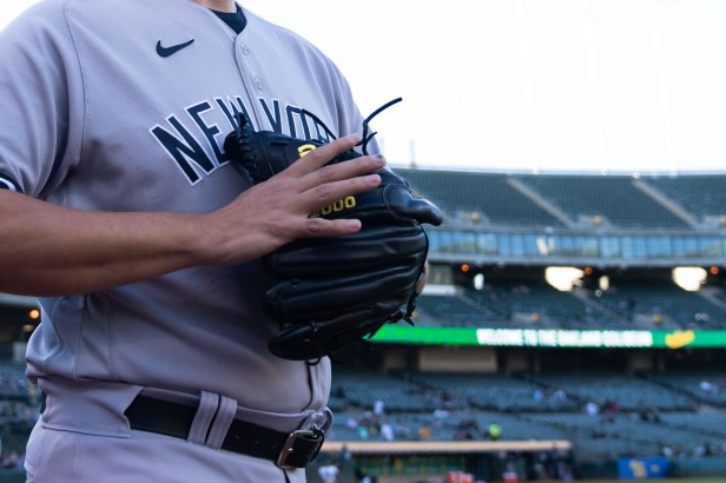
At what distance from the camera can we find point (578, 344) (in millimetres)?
49995

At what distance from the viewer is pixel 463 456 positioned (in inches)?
1604

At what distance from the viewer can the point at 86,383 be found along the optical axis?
1.78m

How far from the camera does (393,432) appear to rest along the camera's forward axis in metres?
38.4

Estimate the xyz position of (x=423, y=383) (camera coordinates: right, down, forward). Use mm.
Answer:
(2708, 6400, 47766)

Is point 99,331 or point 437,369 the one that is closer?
point 99,331

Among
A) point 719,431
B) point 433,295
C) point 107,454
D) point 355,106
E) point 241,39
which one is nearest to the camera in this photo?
point 107,454

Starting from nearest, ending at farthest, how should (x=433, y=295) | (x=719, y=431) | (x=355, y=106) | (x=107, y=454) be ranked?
1. (x=107, y=454)
2. (x=355, y=106)
3. (x=719, y=431)
4. (x=433, y=295)

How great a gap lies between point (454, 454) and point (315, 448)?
3897 centimetres

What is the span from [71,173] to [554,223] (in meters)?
54.4

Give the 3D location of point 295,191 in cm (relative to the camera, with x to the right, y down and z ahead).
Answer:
(-11, -8, 172)

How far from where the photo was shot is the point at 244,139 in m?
1.85

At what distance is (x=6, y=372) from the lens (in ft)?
116

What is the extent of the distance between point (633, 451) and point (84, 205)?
41.4 metres

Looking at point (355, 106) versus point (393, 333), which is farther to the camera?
point (393, 333)

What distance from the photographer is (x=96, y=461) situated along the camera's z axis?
173cm

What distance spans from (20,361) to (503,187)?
29.3 meters

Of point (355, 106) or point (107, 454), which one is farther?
point (355, 106)

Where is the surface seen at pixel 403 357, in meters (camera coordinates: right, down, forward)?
(1.92, 5.56, 50.68)

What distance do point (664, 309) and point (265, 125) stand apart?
176 ft

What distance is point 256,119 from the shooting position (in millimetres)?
2029

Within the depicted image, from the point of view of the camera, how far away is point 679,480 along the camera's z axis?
36.3 meters

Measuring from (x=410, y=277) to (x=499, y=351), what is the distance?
51582 mm
